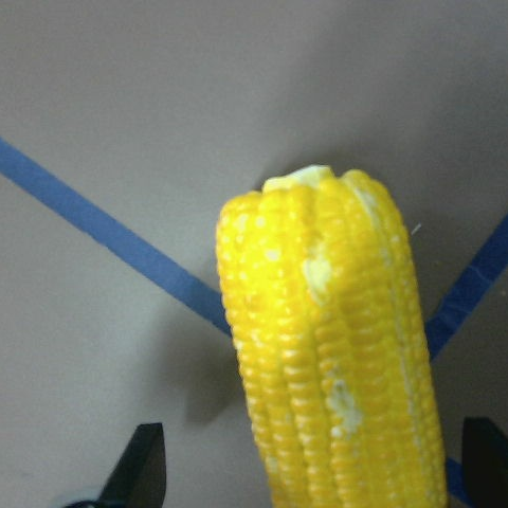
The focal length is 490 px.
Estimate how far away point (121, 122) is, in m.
0.16
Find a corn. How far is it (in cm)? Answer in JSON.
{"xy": [316, 270], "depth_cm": 10.9}
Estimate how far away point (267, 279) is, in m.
0.11
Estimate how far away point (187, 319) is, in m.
0.16
